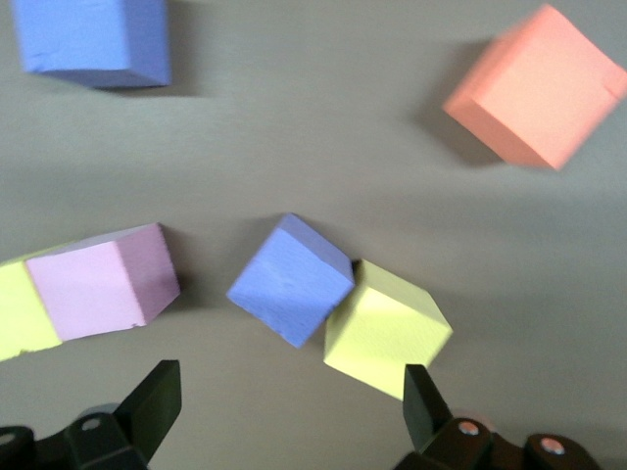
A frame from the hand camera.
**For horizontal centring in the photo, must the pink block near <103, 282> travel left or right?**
Right.

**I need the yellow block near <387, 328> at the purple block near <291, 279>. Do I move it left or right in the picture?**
Left.

